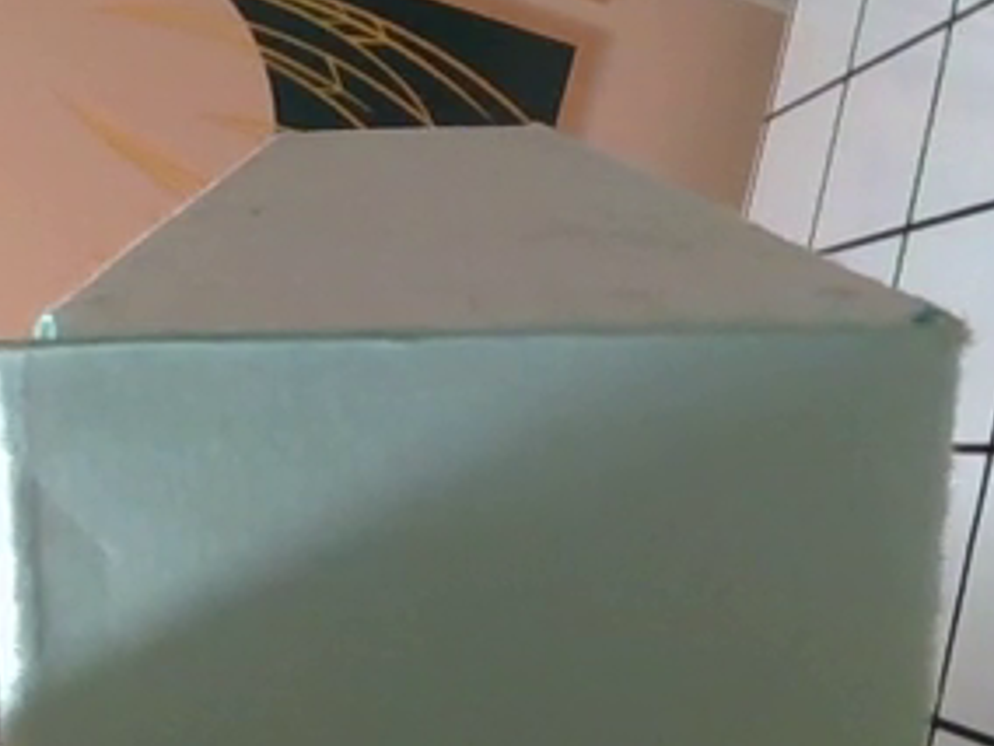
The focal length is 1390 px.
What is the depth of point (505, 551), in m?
0.065
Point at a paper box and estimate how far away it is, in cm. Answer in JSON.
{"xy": [470, 495], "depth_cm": 6.5}
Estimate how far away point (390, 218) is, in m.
0.098
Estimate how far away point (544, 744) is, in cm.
6.8
